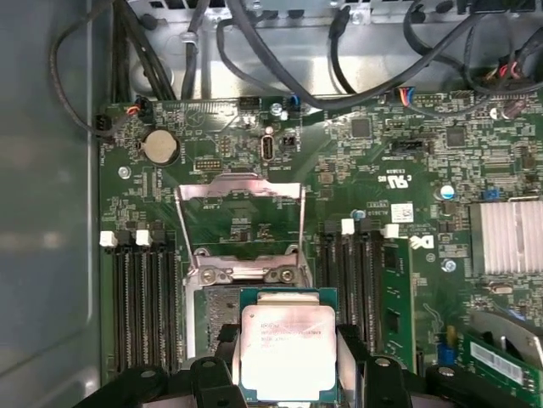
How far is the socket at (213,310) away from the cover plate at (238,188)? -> 7cm
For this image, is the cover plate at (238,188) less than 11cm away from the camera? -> No
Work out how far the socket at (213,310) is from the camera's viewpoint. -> 20cm
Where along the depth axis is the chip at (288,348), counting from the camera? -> 15cm
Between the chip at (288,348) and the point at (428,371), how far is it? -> 6cm
